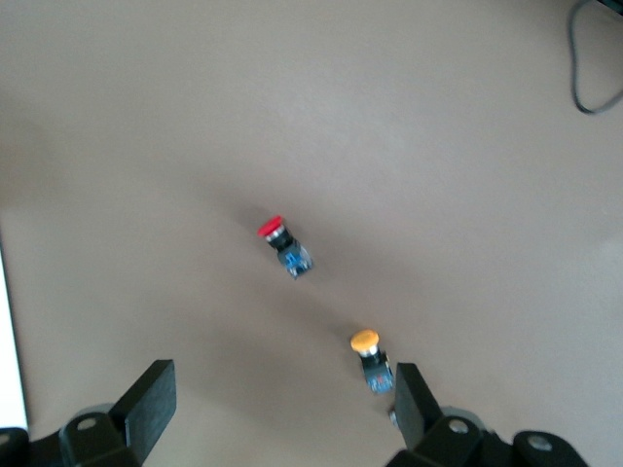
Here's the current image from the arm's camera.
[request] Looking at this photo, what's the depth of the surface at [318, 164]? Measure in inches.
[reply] 19.3 inches.
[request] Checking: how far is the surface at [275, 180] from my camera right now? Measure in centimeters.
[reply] 49.6 centimeters.
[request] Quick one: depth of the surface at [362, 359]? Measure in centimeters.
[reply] 51.0 centimeters.
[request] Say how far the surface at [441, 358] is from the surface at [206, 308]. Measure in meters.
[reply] 0.338 meters.
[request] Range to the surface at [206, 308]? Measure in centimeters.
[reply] 53.4 centimeters.
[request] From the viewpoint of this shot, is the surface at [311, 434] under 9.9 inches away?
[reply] No.
